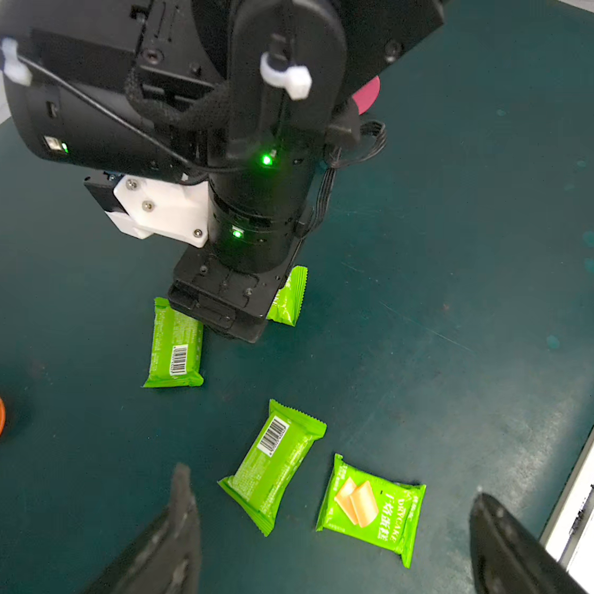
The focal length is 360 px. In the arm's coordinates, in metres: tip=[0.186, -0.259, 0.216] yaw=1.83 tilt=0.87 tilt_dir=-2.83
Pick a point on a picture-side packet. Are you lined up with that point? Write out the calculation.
Picture-side packet: pixel (371, 510)
Going straight down, the gripper lands at: (350, 486)
Error right in the image ~ 0.015 m
Error up in the image ~ -0.015 m
Image right, in the arm's axes = (cos(yaw), sin(yaw)) = (cos(1.83), sin(1.83)) = (-0.256, 0.967)
Image up, in the arm's axes = (-sin(yaw), cos(yaw)) = (-0.967, -0.256)
Move = error right * image right + error up * image up = 0.015 * (-0.256, 0.967) + (-0.015) * (-0.967, -0.256) = (0.011, 0.018) m
Target = tip + move = (0.186, -0.259) + (0.011, 0.018) = (0.197, -0.241) m
Distance to move = sqrt(0.011**2 + 0.018**2) = 0.021 m
Lined up (within 0.02 m)? 0.021 >= 0.02, so no
